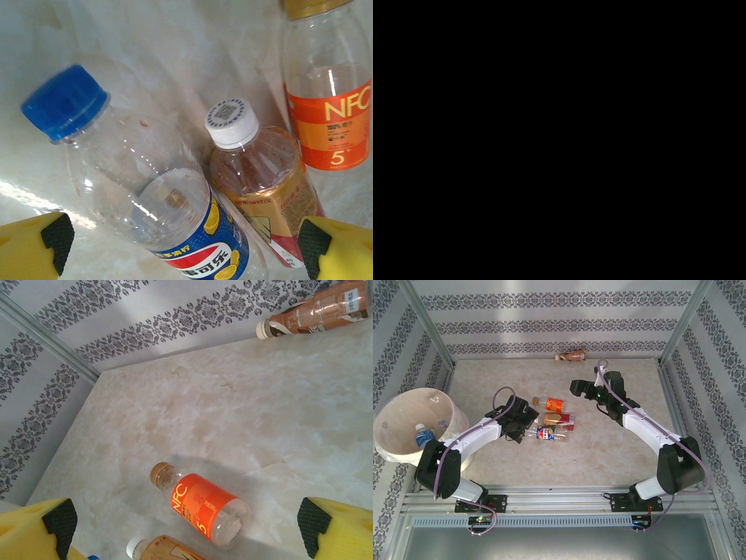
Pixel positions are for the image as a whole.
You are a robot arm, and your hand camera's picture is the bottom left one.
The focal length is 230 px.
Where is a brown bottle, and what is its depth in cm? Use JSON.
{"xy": [320, 312], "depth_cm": 32.8}
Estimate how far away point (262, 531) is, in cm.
27.0
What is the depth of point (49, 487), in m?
0.585
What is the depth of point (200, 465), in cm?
36.6
